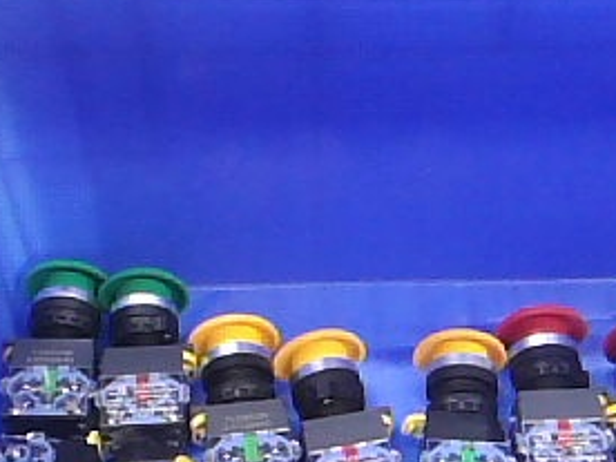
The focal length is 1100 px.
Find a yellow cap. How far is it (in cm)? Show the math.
Pixel: (311, 347)
Opposite edges: (275, 361), (359, 340)
Apparent size = sqrt((359 - 275)**2 + (361 - 340)**2) = 87 px
Physical size ~ 3.5 cm
Distance from the camera = focal length * physical size / apparent size = 1100 * 3.5 / 87 = 44.3 cm
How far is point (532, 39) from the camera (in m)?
0.400
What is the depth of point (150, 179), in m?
0.442
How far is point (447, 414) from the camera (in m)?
0.423
